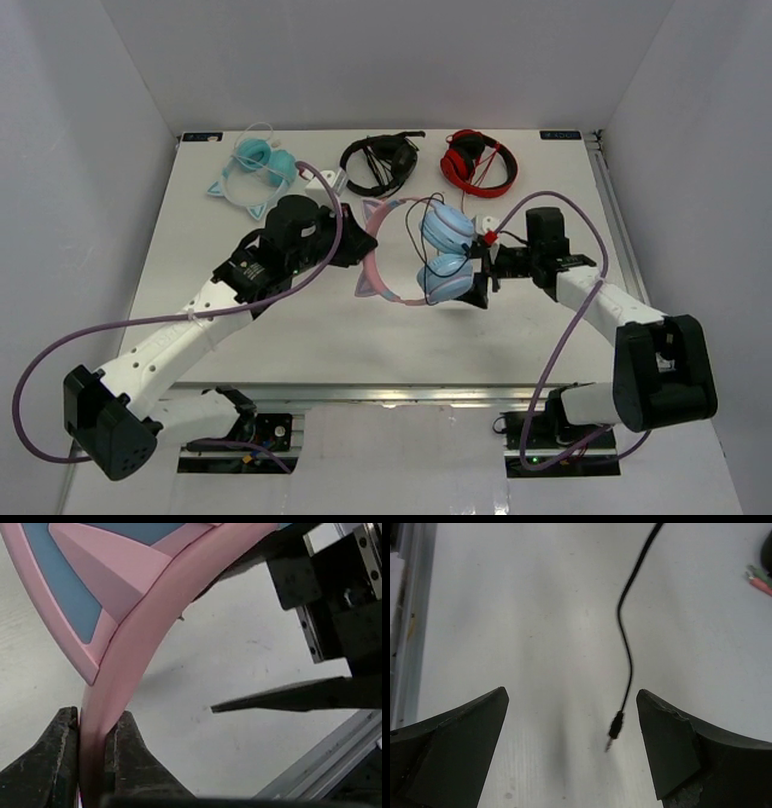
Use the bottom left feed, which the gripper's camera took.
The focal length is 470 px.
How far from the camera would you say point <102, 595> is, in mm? Approximately 107 millimetres.
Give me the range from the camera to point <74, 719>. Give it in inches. Approximately 5.0 inches.
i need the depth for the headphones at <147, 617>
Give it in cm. Approximately 10.9 centimetres.
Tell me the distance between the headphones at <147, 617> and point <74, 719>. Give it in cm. Approximately 3.9 centimetres.
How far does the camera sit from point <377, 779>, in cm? Approximately 60.6 centimetres.
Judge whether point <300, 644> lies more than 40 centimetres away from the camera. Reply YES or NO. YES.
